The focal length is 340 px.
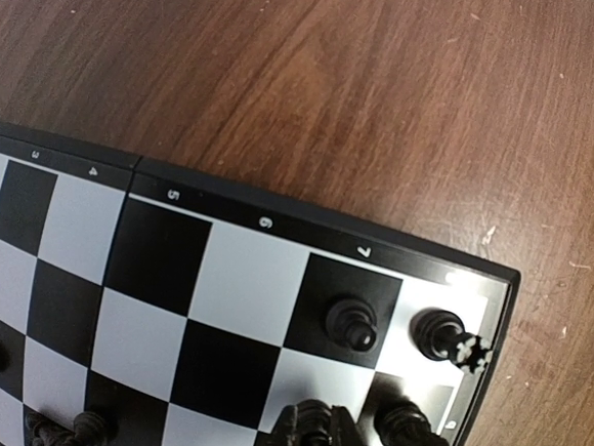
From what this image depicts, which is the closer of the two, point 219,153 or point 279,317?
point 279,317

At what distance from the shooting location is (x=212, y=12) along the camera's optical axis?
129mm

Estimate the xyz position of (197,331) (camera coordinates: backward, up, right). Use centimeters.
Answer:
(-10.3, -3.4, -3.2)

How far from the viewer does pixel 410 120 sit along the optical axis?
0.415ft

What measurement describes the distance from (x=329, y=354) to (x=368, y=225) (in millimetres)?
43

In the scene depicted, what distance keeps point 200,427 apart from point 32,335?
74 millimetres

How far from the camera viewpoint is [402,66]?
12.9 centimetres

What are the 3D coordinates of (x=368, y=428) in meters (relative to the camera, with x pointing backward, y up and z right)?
(-0.101, -0.069, 0.024)

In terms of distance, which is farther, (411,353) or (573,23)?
(573,23)

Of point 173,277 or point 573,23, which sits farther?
point 573,23

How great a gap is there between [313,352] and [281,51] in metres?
0.113

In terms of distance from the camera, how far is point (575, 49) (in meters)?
0.133

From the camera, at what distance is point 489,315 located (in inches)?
4.13

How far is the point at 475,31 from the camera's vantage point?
5.17 inches

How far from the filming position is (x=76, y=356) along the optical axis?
10.1 centimetres

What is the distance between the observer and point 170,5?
0.425ft

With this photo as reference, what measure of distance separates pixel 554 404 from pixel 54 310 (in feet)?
0.726

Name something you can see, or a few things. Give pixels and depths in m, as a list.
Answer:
- board (232,206): 0.107 m
